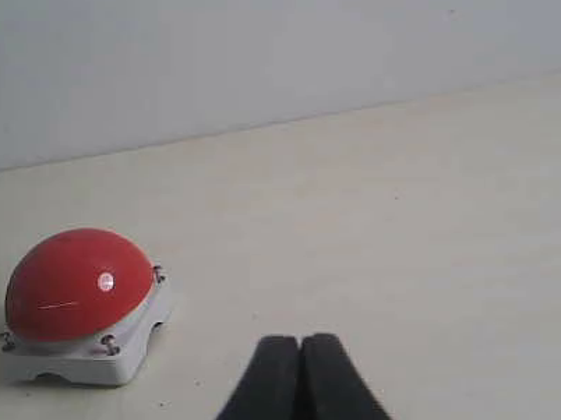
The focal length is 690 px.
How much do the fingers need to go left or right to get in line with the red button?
Left 122mm
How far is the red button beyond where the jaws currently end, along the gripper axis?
257mm
